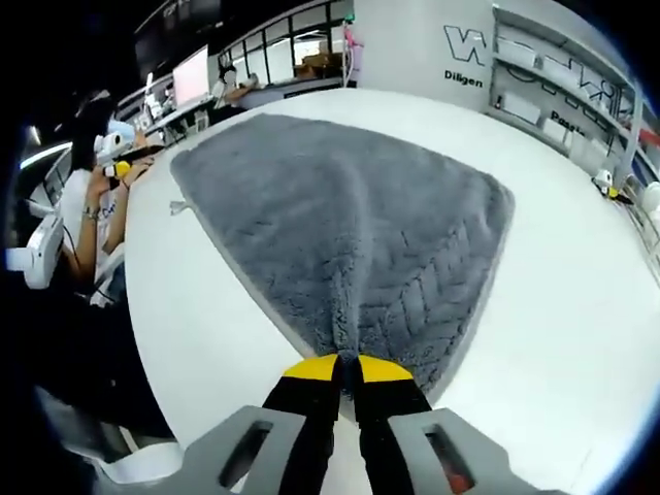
camera depth of the surface at (321, 114) (centimeters): 48.5
lens-to-surface at (463, 91) distance (centimeters): 160.9
distance camera to the surface at (477, 314) (centimeters): 12.4
closer one (the surface at (470, 205), the surface at (404, 305)): surface at (404, 305)
camera depth of the surface at (490, 263) (centimeters): 15.0
depth of the surface at (384, 241) (centimeters): 17.0
real distance the surface at (470, 205) to the surface at (490, 263) (centimeters): 7.9
